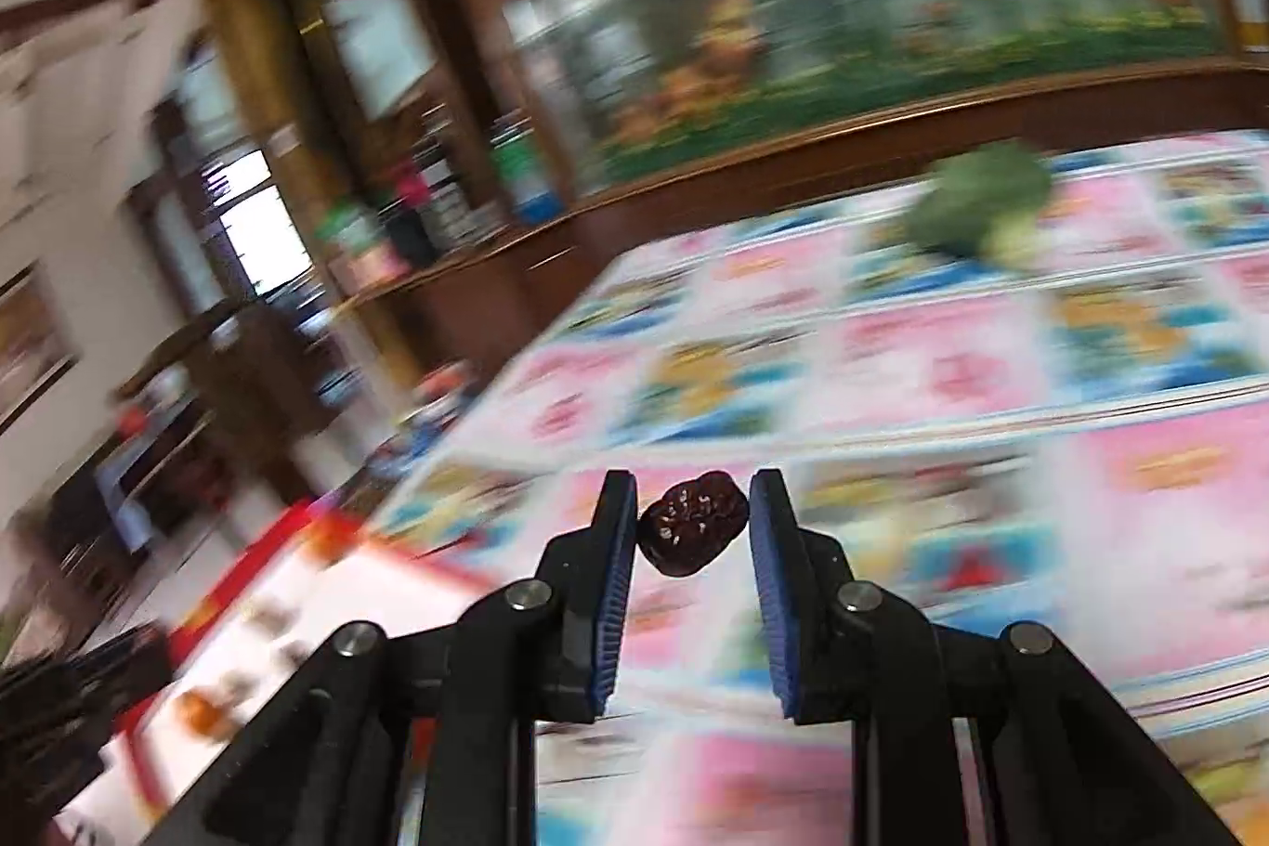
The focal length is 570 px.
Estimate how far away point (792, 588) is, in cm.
8.0
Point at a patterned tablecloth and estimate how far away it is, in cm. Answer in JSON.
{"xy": [1160, 477], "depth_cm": 17.4}
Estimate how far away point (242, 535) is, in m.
2.19
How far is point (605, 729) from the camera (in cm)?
18.6
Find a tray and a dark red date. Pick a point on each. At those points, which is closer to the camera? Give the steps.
Tray: at (257, 570), depth ≈ 32.2 cm
Dark red date: at (691, 521), depth ≈ 11.7 cm
Comparison: 11.7 < 32.2
Closer to the camera: dark red date
